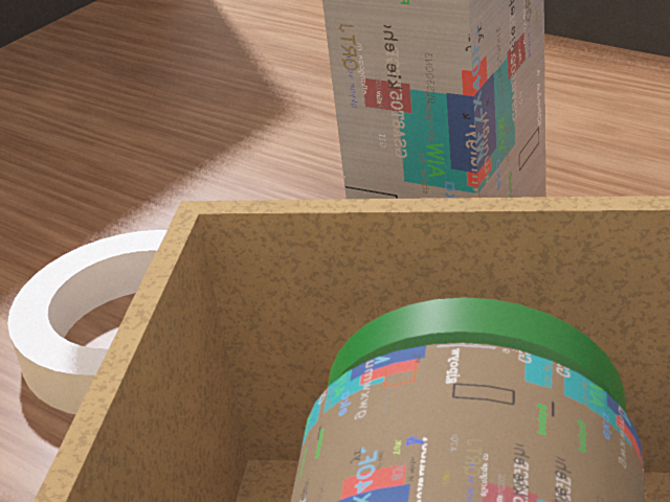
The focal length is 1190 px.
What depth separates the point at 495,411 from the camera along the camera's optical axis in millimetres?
249

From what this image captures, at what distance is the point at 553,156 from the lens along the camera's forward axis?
0.657 metres

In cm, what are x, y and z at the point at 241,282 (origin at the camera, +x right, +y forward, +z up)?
(-3.4, 42.8, -1.1)

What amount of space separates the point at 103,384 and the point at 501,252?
0.468ft

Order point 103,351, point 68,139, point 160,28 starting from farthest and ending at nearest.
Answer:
1. point 160,28
2. point 68,139
3. point 103,351

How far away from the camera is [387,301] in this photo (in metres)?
0.422

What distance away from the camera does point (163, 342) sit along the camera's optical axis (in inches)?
14.84

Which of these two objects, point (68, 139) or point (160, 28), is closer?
point (68, 139)

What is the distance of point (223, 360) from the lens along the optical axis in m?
0.443

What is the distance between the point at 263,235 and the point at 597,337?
4.81 inches

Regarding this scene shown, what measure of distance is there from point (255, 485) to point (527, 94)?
0.227 m

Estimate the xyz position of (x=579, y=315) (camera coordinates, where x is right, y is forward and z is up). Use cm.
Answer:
(8.5, 41.2, -2.2)

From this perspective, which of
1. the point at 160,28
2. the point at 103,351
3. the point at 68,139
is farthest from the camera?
the point at 160,28

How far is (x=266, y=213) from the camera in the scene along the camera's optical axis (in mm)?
409

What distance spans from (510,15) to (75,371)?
24.3cm

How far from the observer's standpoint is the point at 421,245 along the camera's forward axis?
15.99 inches

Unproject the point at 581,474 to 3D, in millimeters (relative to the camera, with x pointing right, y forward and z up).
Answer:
(51, 244, -46)

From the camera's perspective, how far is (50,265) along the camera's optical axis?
22.64 inches

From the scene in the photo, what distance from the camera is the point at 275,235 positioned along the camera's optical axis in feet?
1.356

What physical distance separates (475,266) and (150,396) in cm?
12.0

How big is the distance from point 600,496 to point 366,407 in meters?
0.053
